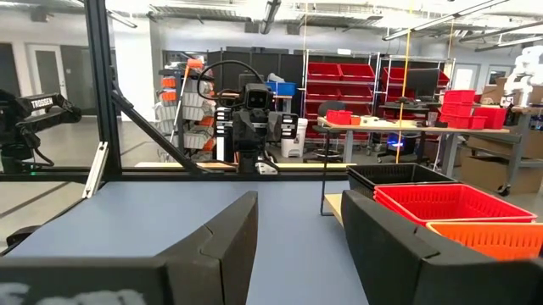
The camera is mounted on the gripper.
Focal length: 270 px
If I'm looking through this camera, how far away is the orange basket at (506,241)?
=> About 29.4 centimetres.
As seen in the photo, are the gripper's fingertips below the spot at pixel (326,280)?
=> No.
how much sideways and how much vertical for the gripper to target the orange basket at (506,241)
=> 24.2 centimetres right / 13.7 centimetres down.
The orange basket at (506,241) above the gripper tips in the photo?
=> No.
